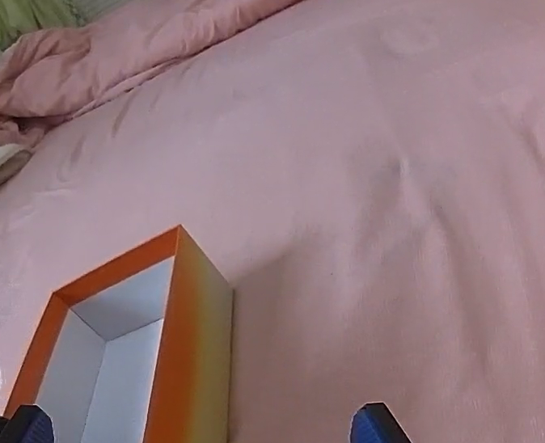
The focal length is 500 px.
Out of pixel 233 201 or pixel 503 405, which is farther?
pixel 233 201

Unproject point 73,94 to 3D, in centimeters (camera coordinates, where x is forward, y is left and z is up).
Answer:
(115.3, 48.7, 32.9)

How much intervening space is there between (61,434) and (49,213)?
0.480m

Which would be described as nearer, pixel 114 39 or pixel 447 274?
pixel 447 274

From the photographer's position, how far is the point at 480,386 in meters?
0.212

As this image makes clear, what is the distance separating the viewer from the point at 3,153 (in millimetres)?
1022

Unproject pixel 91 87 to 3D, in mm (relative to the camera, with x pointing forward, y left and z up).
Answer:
(1136, 431, 338)

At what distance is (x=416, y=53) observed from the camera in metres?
0.521

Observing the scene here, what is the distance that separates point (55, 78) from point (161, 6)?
0.338 m

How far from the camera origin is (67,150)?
920 millimetres

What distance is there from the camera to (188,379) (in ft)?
0.807

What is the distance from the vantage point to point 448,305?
0.846ft

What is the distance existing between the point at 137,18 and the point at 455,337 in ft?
3.723

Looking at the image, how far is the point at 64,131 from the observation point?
113.0 centimetres

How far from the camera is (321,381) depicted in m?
0.259

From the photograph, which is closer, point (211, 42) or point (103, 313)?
point (103, 313)

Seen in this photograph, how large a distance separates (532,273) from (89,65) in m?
1.167

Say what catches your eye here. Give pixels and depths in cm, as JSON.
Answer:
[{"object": "crumpled pink duvet", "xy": [160, 31], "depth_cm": 105.2}, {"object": "box", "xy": [186, 418], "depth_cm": 22.7}]
